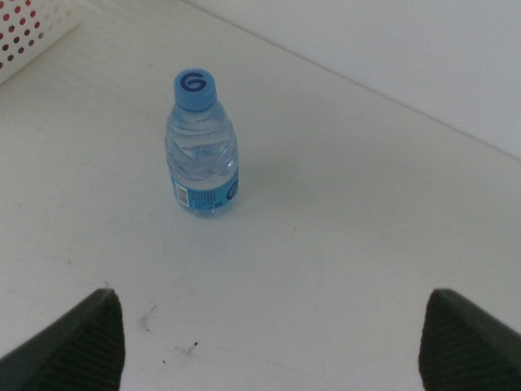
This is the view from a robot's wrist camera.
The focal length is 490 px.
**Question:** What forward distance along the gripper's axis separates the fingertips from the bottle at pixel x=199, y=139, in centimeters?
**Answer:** 28.3 centimeters

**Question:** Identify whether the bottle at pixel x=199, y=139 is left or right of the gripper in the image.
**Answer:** Left

